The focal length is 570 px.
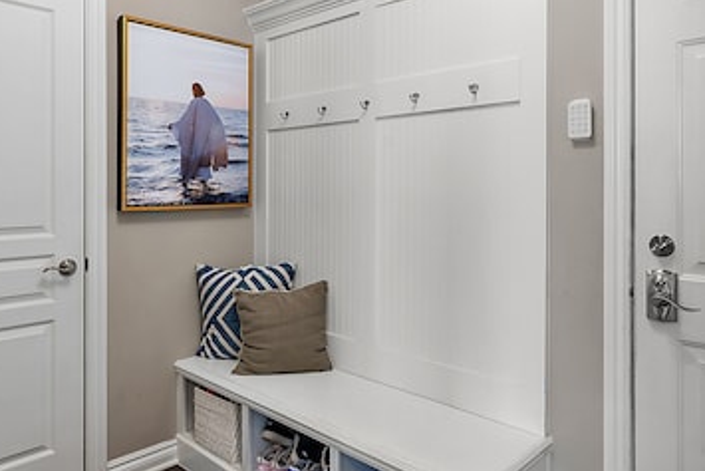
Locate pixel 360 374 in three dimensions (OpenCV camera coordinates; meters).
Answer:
(0.03, 0.56, 2.37)

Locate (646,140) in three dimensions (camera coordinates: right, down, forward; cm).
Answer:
(83, -27, 161)

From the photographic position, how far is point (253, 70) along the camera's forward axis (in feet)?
8.99

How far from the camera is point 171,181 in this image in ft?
8.19

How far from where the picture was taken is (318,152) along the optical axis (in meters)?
2.50

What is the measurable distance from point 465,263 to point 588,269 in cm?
42

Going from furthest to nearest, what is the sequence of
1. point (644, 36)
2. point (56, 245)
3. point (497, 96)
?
point (56, 245) > point (497, 96) > point (644, 36)

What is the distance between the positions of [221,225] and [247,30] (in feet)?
3.17

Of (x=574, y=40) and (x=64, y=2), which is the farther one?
(x=64, y=2)

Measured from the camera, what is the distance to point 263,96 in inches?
109

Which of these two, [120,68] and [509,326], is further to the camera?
[120,68]

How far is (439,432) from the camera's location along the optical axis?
1.89 meters

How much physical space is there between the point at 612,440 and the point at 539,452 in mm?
213

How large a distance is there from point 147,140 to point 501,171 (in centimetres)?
146

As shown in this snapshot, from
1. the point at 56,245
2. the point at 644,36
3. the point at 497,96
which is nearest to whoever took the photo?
the point at 644,36

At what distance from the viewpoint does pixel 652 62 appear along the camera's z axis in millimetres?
1580

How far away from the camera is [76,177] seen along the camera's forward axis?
2.23 meters

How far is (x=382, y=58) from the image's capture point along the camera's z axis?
87.1 inches

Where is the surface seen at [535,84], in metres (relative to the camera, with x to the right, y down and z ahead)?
(0.58, -0.48, 1.79)

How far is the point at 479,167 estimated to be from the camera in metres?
1.94

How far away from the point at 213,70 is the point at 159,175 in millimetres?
550

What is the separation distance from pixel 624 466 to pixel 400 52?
5.08 feet
